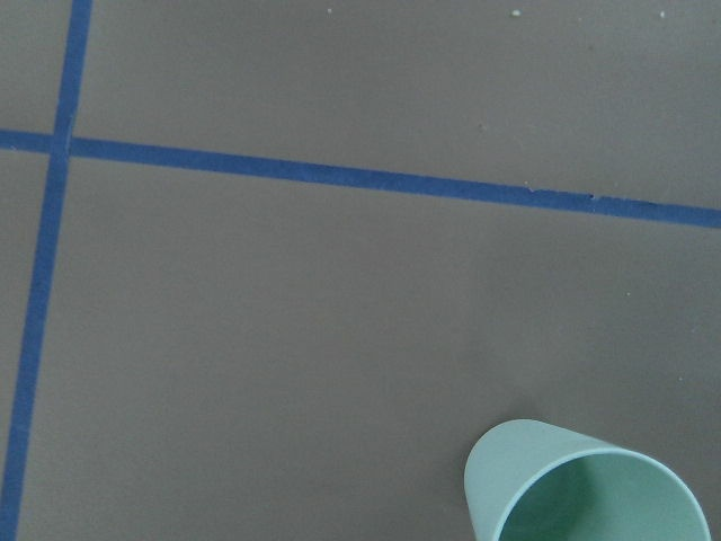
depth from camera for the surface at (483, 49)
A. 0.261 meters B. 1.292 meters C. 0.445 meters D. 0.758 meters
A. 0.261 meters
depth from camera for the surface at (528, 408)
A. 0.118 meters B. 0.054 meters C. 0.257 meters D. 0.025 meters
C. 0.257 meters
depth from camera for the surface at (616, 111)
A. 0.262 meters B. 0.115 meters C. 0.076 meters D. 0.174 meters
A. 0.262 meters
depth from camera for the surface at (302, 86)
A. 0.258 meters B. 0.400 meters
A. 0.258 meters
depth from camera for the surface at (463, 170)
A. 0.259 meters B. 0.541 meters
A. 0.259 meters
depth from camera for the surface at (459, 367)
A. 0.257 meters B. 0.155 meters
A. 0.257 meters
